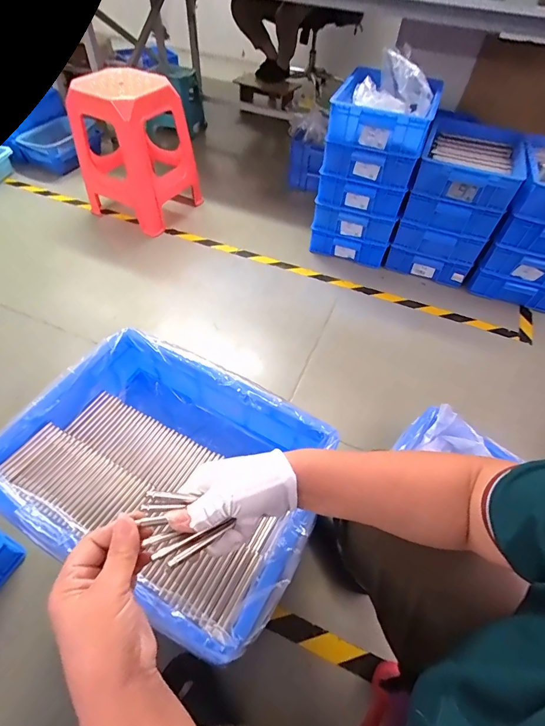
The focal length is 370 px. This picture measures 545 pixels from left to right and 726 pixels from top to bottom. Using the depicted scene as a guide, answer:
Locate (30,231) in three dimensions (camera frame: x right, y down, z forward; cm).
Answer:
(-102.6, -55.7, 154.6)

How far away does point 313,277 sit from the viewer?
4.361 ft

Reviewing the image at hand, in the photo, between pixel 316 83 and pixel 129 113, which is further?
pixel 316 83

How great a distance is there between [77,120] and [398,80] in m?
1.036

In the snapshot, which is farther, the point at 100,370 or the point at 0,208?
the point at 0,208

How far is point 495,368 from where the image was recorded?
4.017ft

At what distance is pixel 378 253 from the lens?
1345 millimetres

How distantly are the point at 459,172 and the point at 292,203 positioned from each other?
81.3cm

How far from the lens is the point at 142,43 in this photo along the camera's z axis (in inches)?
72.81

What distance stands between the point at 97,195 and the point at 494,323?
1.559m

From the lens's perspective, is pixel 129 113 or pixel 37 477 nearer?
pixel 37 477

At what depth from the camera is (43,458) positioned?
50.3cm

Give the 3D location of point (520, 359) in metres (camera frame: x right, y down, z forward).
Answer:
(0.822, -0.011, 1.210)

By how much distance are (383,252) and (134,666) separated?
1.337 meters

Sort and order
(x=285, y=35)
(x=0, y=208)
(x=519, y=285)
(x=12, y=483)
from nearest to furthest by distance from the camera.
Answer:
1. (x=12, y=483)
2. (x=519, y=285)
3. (x=0, y=208)
4. (x=285, y=35)

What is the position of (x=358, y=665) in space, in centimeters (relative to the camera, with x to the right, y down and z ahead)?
(16.2, 56.7, 68.5)

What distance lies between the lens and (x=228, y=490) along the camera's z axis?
1.040ft

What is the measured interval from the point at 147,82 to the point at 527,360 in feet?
5.060

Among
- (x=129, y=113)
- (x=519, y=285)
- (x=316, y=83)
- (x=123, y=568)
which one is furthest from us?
(x=316, y=83)

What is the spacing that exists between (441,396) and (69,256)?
1.612m

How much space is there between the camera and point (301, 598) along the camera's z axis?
0.754 metres

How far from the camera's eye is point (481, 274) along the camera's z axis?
1.285m

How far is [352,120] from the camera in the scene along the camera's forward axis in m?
1.021
